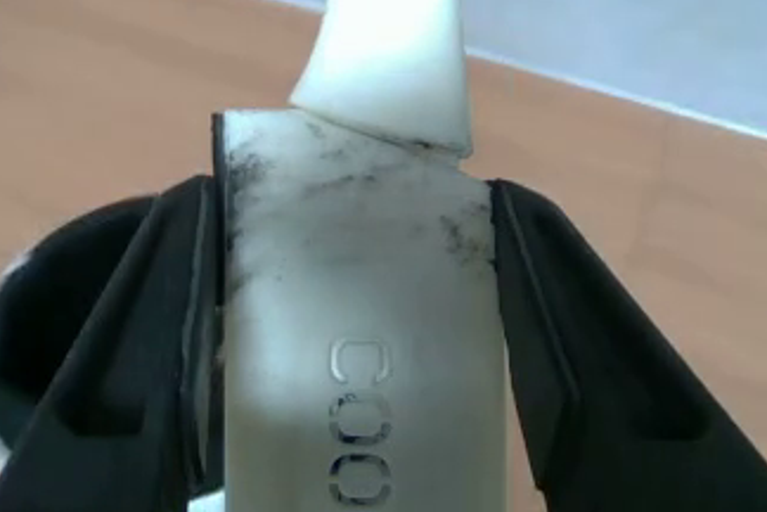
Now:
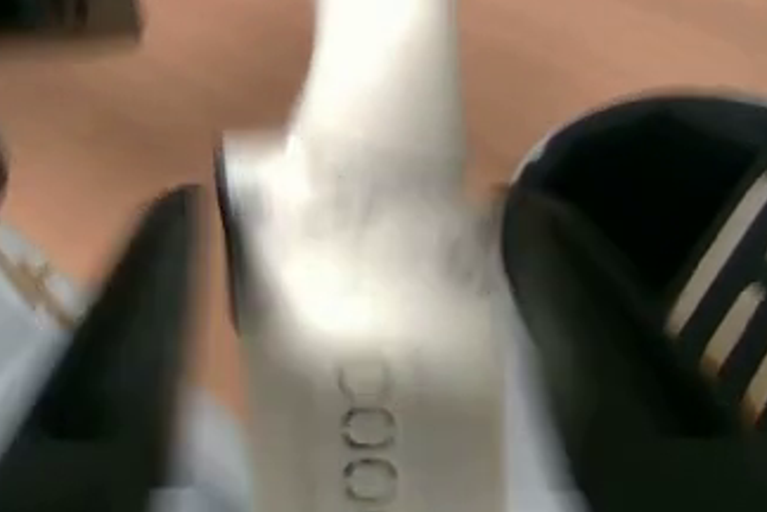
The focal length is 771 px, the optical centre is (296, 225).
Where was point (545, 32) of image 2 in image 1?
[192, 123]
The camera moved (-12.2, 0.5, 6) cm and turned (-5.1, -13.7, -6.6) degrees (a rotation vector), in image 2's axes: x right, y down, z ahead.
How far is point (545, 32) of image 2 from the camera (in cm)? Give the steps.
Match in image 1: (192, 123)
Lens distortion: small
With the camera's turn undone = (192, 123) rotated by (5.1, 13.7, 6.6) degrees = (393, 51)
Disparity in x = 393 − 545 = -152 px
Pixels from centre = 393 − 296 = 97 px
Depth = (focal length × move right − pixels from centre × move ahead) / disparity = (771 × (-12.2) − 97 × 6) / (-152) = (-9406.2 − 582) / (-152) = -9988.2 / (-152) = 65.7 cm
